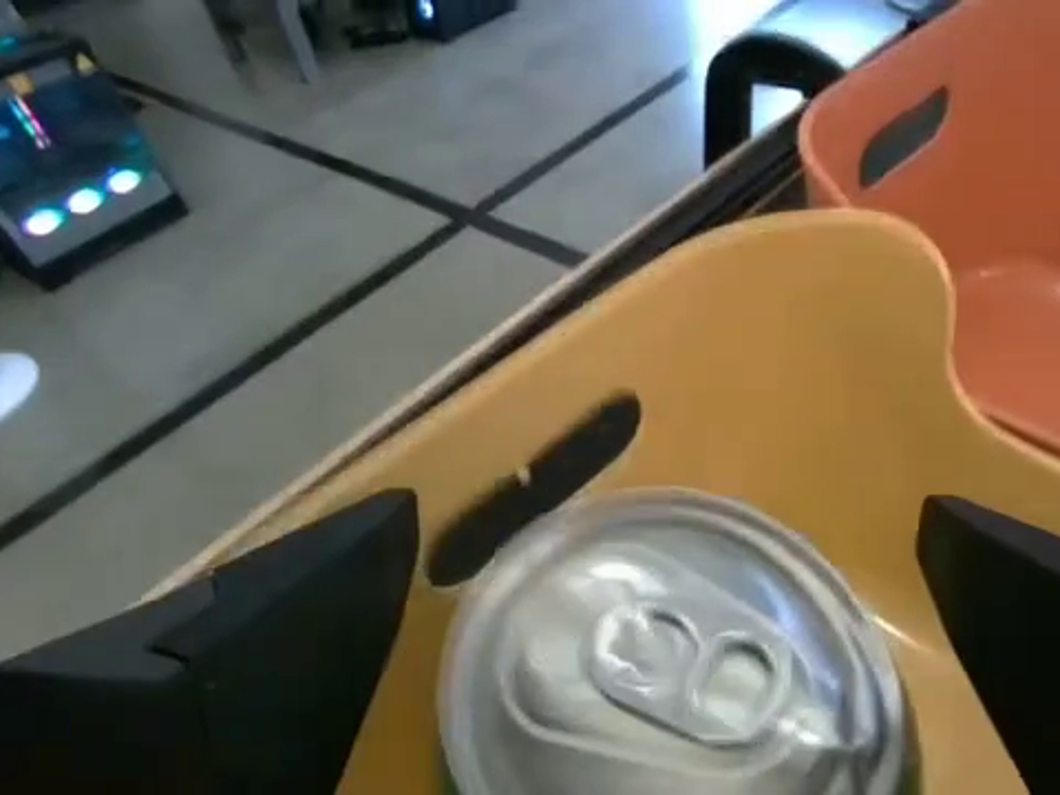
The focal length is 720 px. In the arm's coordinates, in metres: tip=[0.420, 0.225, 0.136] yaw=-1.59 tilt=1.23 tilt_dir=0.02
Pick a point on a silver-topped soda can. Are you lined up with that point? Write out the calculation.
Silver-topped soda can: at (597, 619)
Spot straight below the gripper: (673, 526)
Gap right in the image ≈ -0.012 m
Gap up in the image ≈ -0.017 m
Image right, in the arm's axes = (cos(yaw), sin(yaw)) = (cos(-1.59), sin(-1.59)) = (-0.019, -1.000)
Image up, in the arm's axes = (-sin(yaw), cos(yaw)) = (1.000, -0.019)
Move = gap right × image right + gap up × image up = -0.012 × (-0.019, -1.000) + (-0.017) × (1.000, -0.019) = (-0.017, 0.012) m
Goal = tip + move = (0.420, 0.225) + (-0.017, 0.012) = (0.403, 0.237) m
Length of the move = √((-0.017)² + 0.012²) = 0.021 m
Lined up (within 0.02 m)? 0.021 ≥ 0.02, so no
